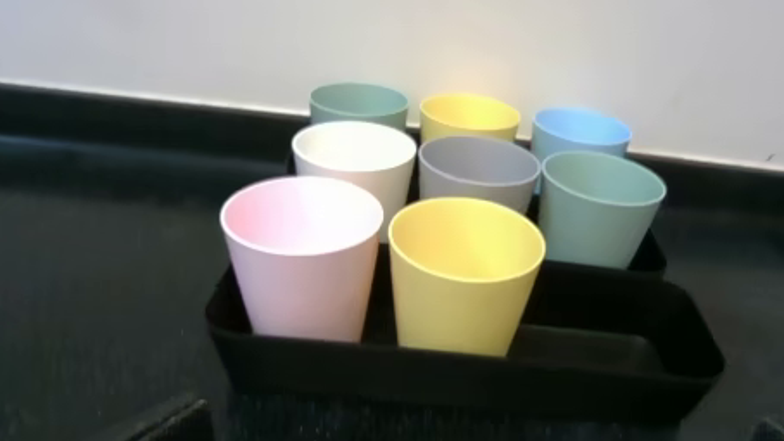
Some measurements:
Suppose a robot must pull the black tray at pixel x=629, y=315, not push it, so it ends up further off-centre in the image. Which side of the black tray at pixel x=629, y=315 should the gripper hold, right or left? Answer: right
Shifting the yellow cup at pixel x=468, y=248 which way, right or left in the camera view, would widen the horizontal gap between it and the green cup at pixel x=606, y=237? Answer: left
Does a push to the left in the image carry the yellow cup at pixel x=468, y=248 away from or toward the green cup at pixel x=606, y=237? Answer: away from
